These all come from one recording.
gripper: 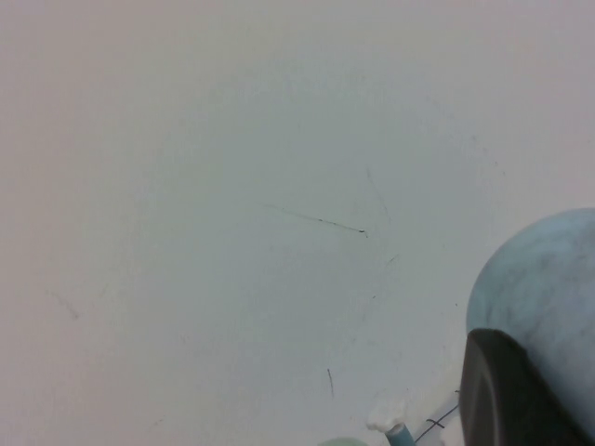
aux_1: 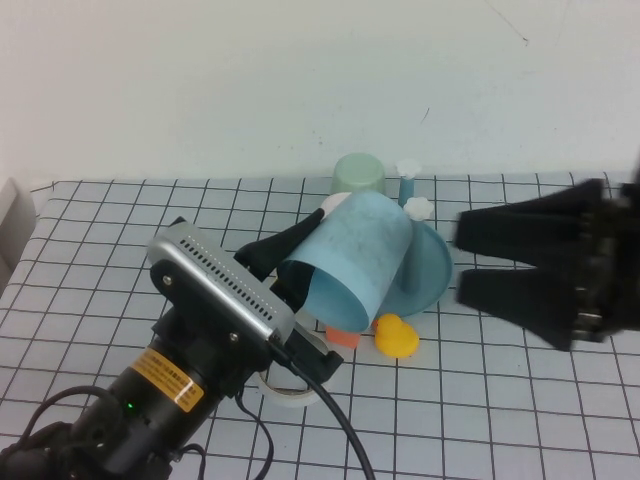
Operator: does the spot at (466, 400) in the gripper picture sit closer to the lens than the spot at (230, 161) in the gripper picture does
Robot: yes
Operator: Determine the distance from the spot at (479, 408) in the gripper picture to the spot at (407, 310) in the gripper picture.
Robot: approximately 13.1 inches
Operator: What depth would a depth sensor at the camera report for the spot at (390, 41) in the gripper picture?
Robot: approximately 15.9 inches
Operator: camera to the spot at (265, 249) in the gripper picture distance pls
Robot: approximately 16.1 inches
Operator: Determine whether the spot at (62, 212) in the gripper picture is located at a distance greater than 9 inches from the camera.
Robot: yes
